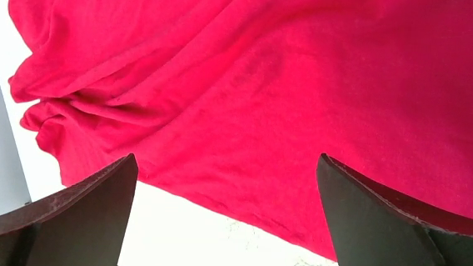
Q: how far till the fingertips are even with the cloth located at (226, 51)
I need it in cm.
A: 10.8
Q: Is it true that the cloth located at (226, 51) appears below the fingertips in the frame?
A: no
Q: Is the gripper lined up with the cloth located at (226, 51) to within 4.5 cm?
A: yes
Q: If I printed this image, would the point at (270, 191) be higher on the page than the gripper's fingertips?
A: no
